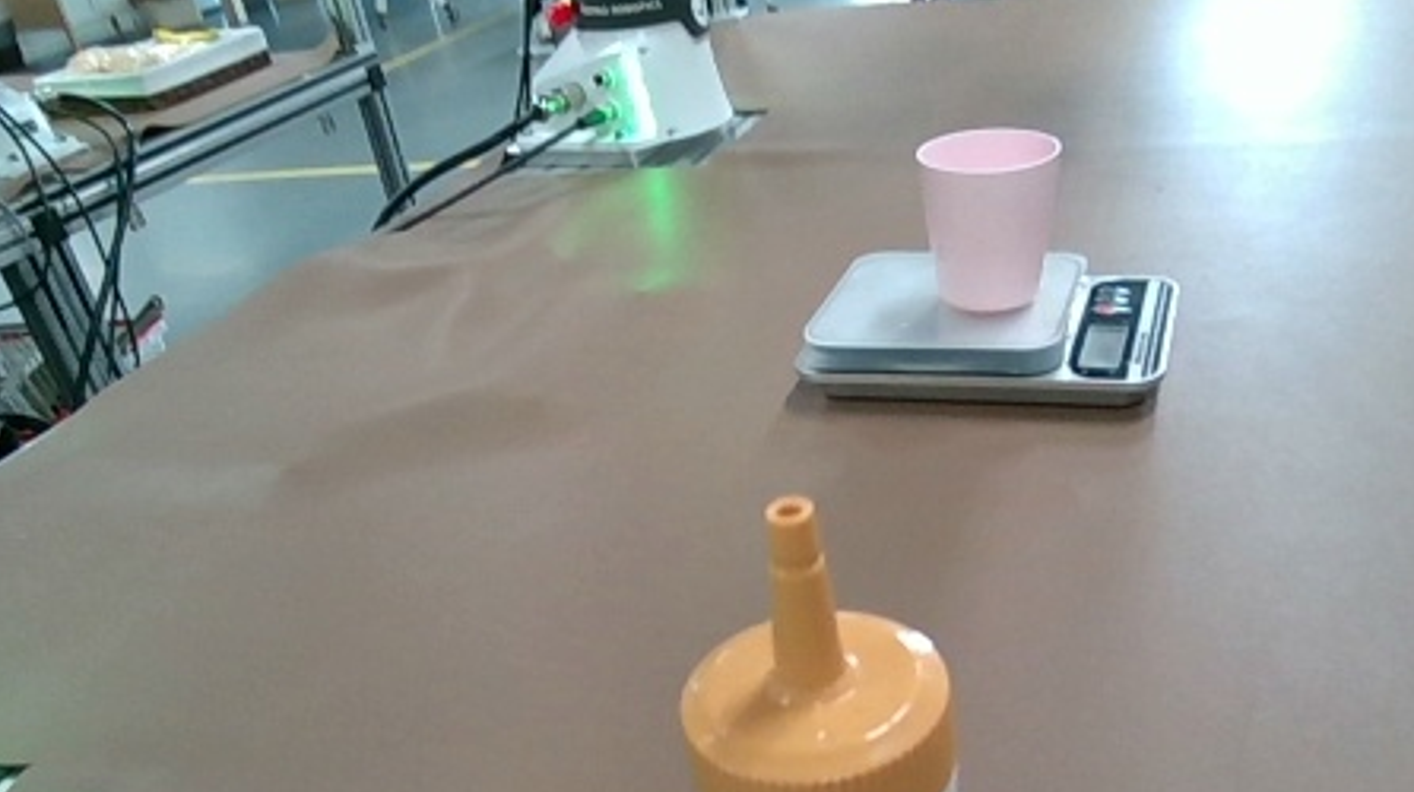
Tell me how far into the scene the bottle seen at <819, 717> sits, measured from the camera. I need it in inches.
around 9.0 in
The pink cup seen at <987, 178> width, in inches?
around 2.6 in
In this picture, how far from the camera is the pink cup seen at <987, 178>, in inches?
around 24.6 in
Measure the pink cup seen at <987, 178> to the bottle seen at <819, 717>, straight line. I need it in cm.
around 46.9 cm
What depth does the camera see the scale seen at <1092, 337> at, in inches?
around 26.7 in
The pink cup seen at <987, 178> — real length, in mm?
around 106 mm
